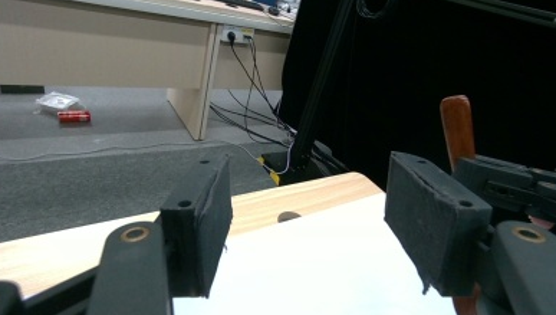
1. How far back from the lens is the handle at <457, 127>? Tell me briefly.
The handle at <457, 127> lies at roughly 19.3cm from the camera.
2. Please report the distance between the lens and the spot at pixel <292, 276>. Answer in a sentence.
The photo places the spot at pixel <292, 276> at a depth of 39.3cm.
3. The spot at pixel <312, 295> and the spot at pixel <13, 71>: which one is nearer to the camera? Answer in a sentence.
Between the spot at pixel <312, 295> and the spot at pixel <13, 71>, the one closer to the camera is the spot at pixel <312, 295>.
4. So how far away from us is the spot at pixel <109, 19> in this picture? Tell me briefly.
The scene depth at the spot at pixel <109, 19> is 126.1cm.
5. Tell me if the spot at pixel <302, 89> is farther away than the spot at pixel <483, 164>.
Yep
6. Work out how far the spot at pixel <38, 160> is from the camera's viewpoint. Answer in a sentence.
Relative to the camera, the spot at pixel <38, 160> sits at a depth of 139.4cm.
